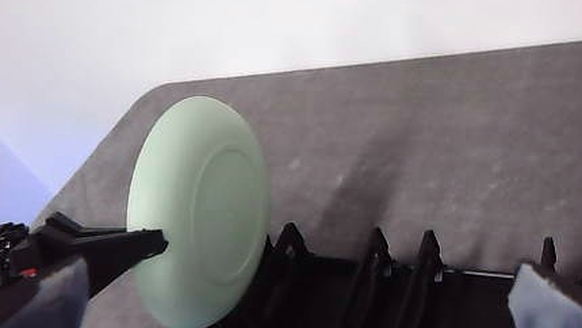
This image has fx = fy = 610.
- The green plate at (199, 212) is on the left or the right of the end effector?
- left
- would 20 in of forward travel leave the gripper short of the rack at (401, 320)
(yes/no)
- no
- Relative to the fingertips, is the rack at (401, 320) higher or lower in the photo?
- lower
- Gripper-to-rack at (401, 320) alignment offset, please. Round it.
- right 3 in; down 8 in
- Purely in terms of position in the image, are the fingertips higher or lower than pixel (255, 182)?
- lower
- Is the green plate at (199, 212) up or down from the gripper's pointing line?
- down
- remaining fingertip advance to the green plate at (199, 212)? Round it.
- approx. 12 in
